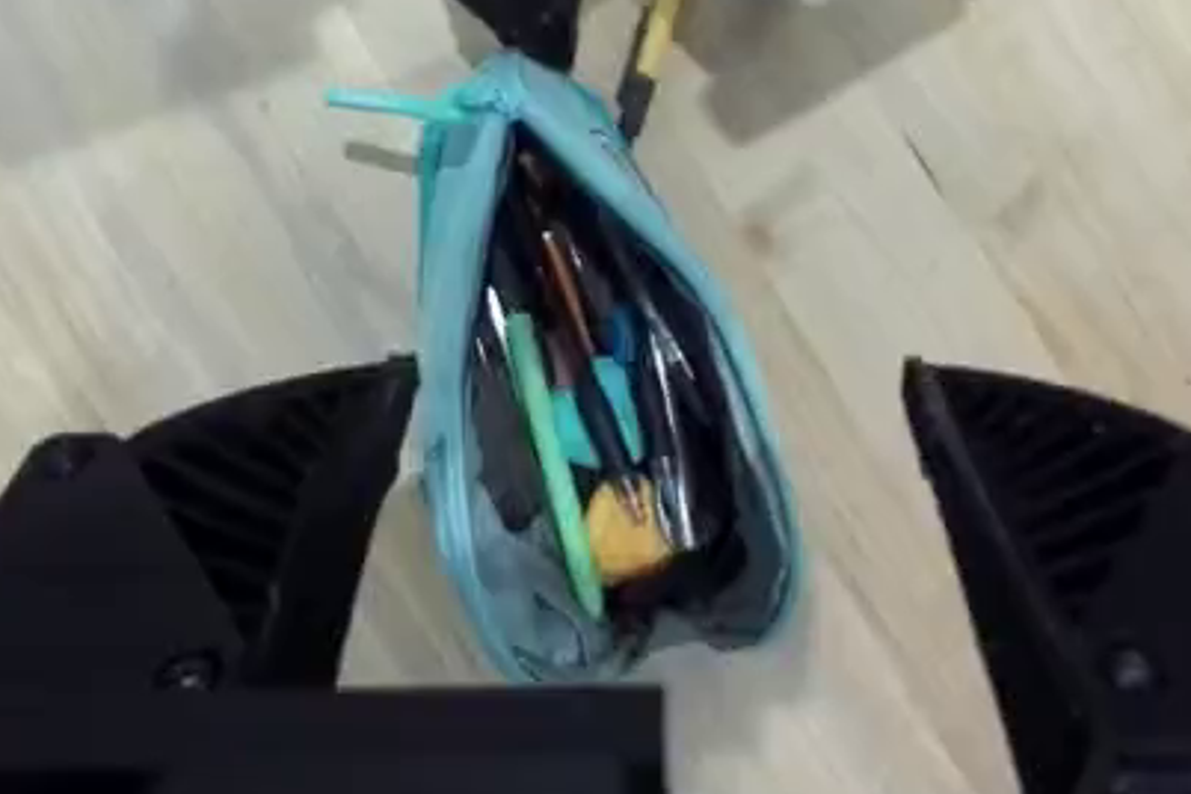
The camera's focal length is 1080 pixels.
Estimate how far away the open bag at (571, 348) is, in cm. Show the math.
Physical size: about 22.0 cm
Opposite edges: (501, 51), (644, 653)
Size in pixels = sqrt((644 - 501)^2 + (653 - 51)^2) = 619 px
Depth = focal length * physical size / size in pixels = 1080 * 22.0 / 619 = 38.4 cm
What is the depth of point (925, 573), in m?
0.450
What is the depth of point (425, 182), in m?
0.421
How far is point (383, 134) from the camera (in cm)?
43.5
